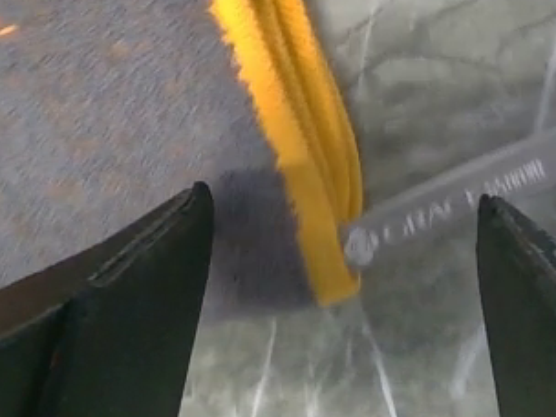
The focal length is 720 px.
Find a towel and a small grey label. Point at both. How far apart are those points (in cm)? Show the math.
Towel: pixel (50, 28), depth ~ 15.1 cm
Small grey label: pixel (529, 165), depth ~ 16.2 cm
Difference in the image plane ~ 10.8 cm
Depth difference = 16.2 - 15.1 = 1.1 cm
Total distance = sqrt(difference in the image plane**2 + depth difference**2) = sqrt(10.8**2 + 1.1**2) = 10.9 cm
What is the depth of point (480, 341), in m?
0.176
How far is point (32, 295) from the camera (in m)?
0.089
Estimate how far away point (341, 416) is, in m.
0.186
